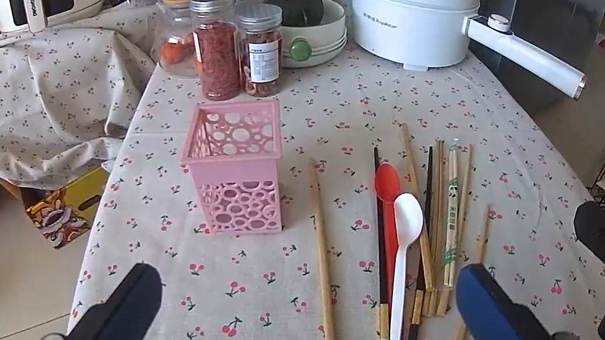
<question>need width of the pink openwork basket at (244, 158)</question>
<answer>Approx. 6.9 centimeters</answer>
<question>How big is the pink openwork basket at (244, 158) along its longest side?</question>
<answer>Approx. 11.8 centimeters</answer>
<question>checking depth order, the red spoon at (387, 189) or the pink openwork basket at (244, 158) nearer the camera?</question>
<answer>The pink openwork basket</answer>
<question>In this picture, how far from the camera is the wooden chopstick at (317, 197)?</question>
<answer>Approx. 35.3 centimeters</answer>
